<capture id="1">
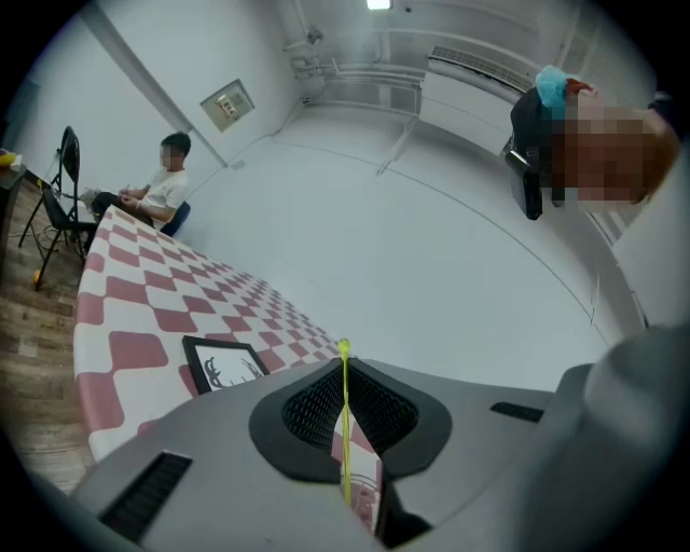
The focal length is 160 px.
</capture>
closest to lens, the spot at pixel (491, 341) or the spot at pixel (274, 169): the spot at pixel (491, 341)
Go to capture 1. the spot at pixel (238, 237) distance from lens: 133 centimetres
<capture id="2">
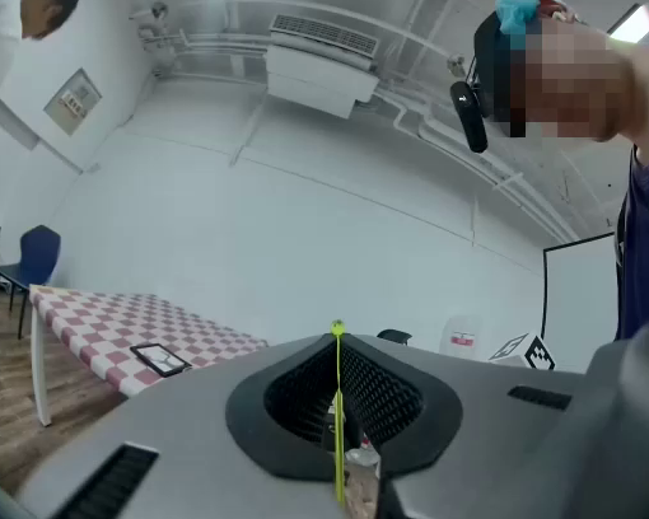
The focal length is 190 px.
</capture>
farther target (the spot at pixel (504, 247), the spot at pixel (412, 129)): the spot at pixel (504, 247)
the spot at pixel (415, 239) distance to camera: 167 centimetres
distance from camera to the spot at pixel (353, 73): 111 centimetres
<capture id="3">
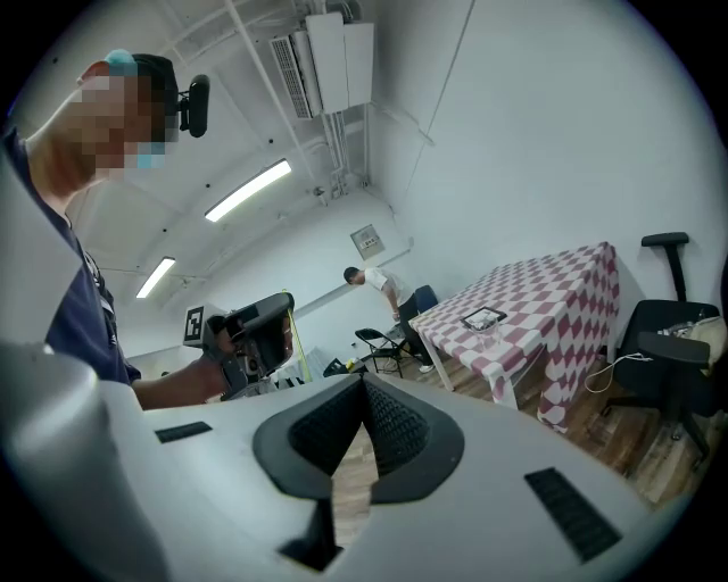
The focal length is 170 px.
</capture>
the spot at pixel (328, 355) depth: 313 centimetres
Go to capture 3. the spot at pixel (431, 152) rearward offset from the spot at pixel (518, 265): 29 centimetres
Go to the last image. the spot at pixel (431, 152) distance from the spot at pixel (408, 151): 40 centimetres
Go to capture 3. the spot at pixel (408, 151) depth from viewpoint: 161 centimetres
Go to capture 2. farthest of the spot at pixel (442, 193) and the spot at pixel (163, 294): the spot at pixel (442, 193)
